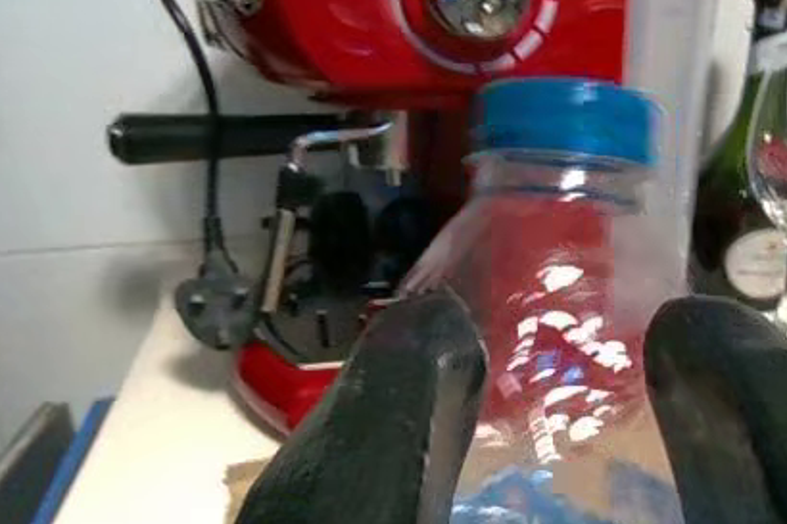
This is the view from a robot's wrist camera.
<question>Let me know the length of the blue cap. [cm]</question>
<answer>3.1 cm.</answer>
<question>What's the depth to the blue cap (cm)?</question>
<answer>13.2 cm.</answer>
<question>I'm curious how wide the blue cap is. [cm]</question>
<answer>1.2 cm.</answer>
